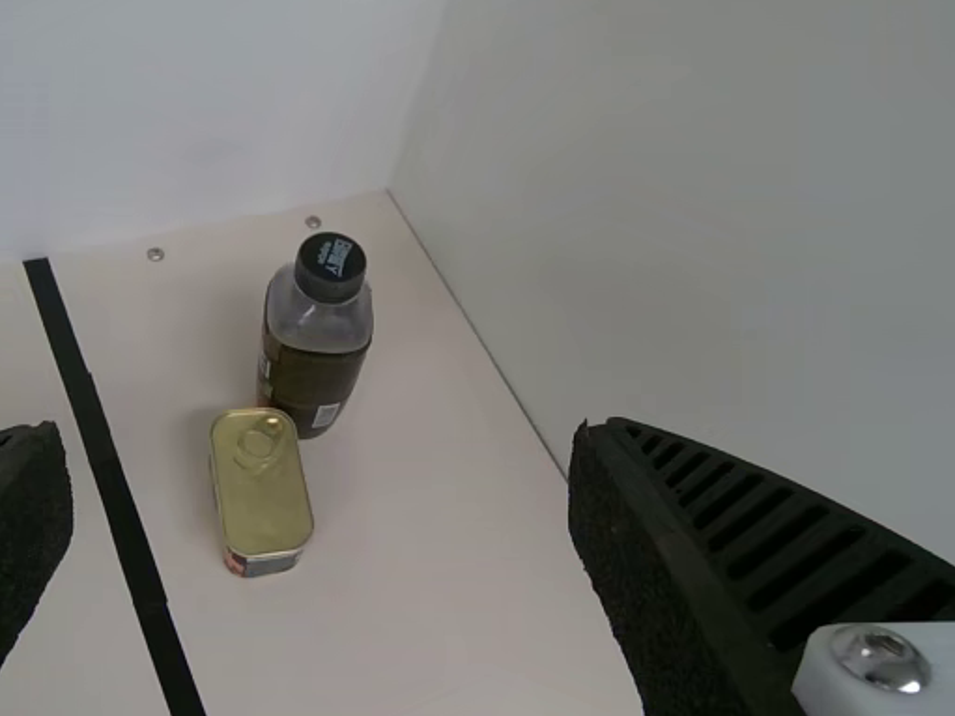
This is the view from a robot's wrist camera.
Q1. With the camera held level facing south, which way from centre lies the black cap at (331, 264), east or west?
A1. east

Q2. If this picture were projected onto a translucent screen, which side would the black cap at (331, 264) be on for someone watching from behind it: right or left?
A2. right

